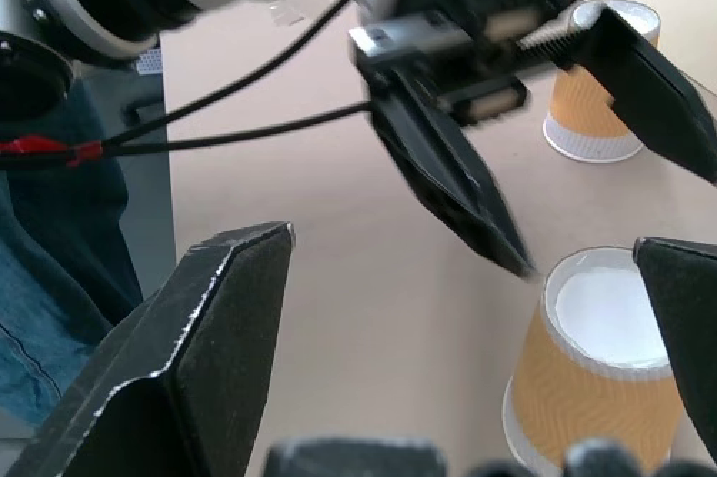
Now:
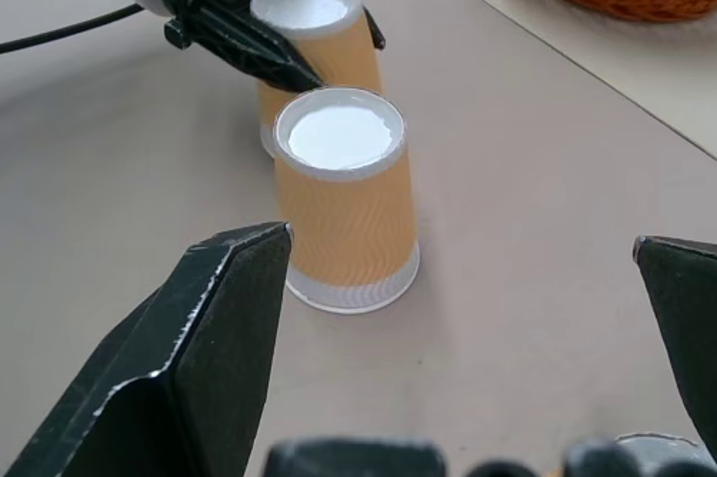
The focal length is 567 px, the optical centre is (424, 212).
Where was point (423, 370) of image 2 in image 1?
out of view
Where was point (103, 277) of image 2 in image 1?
[323, 393]
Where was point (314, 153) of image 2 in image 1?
[587, 329]
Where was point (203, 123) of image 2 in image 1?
[434, 232]
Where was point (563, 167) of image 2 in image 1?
out of view
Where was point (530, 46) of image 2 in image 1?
out of view
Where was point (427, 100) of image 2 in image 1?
[679, 234]
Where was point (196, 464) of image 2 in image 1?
on the gripper
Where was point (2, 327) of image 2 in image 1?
hidden
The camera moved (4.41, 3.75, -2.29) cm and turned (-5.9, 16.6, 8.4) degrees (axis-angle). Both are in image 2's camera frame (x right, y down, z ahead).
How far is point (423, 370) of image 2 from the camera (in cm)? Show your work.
Match in image 1: out of view, so can't triangulate
Depth by eye ≈ 25.0 cm
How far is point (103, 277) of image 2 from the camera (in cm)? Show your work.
Match in image 1: (323, 393)
Lens distortion: small
Corrected for the turn = (323, 393) rotated by (5.9, -16.6, -8.4) degrees = (172, 370)
Disparity in y = 370 - 277 = 93 px
Pixels from centre = 370 - 212 = 158 px
Depth = (focal length * move down - pixels from centre * move ahead) / disparity = (567 * 3.75 - 158 * (-2.29)) / 93 = (2126.25 - (-361.82)) / 93 = 2488.07 / 93 = 26.8 cm
